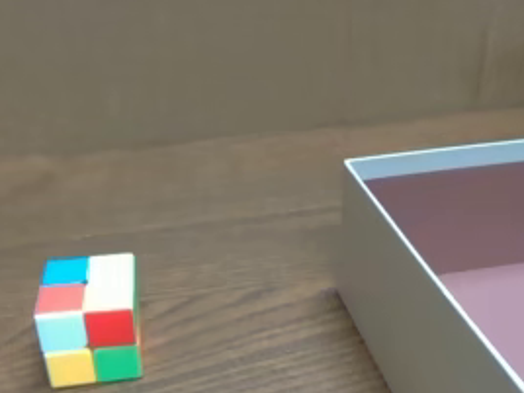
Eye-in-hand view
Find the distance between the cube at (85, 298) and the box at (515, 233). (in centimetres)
27.4 cm.

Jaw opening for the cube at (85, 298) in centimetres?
5.0 cm.

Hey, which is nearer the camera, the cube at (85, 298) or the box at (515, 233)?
The cube.

